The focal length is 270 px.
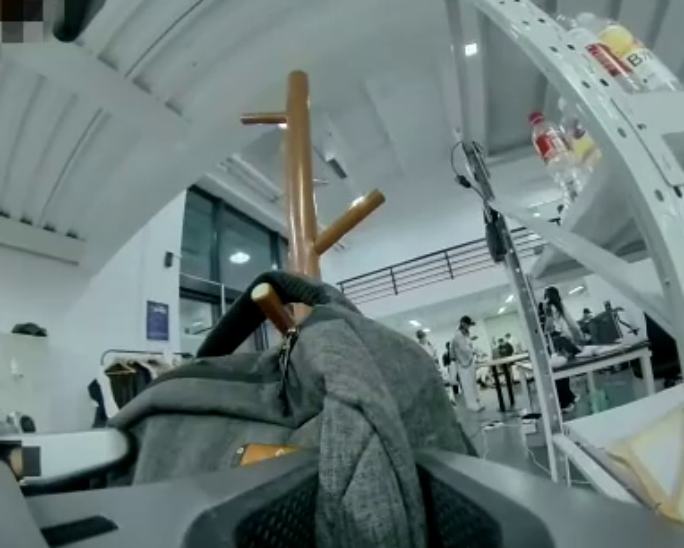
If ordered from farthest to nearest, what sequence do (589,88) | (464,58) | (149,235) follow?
(149,235) → (464,58) → (589,88)

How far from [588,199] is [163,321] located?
3.43m

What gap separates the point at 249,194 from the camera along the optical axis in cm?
419.9

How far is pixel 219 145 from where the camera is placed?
4.798ft

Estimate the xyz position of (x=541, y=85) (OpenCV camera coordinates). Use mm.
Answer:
(476, -493, 503)

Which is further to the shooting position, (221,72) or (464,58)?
(221,72)

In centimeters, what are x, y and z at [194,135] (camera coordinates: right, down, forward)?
(-84.6, -79.3, 140.5)

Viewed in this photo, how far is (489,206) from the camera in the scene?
0.69 metres

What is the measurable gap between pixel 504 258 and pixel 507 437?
8.482ft

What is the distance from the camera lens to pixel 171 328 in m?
2.79

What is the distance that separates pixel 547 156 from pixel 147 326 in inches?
131.81

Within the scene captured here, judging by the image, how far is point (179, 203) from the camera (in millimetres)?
3305

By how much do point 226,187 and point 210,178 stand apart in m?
0.26

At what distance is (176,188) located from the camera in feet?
5.36

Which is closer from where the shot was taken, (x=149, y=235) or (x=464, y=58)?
(x=464, y=58)

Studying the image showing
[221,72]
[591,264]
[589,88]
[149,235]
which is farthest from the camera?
[149,235]

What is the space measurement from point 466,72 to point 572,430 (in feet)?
2.96

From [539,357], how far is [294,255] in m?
0.65

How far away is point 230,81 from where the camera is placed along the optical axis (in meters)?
1.22

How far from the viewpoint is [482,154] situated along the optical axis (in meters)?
0.75

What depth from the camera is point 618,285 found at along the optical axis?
0.20 meters

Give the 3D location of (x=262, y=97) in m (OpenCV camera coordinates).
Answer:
(-0.425, -0.911, 1.285)
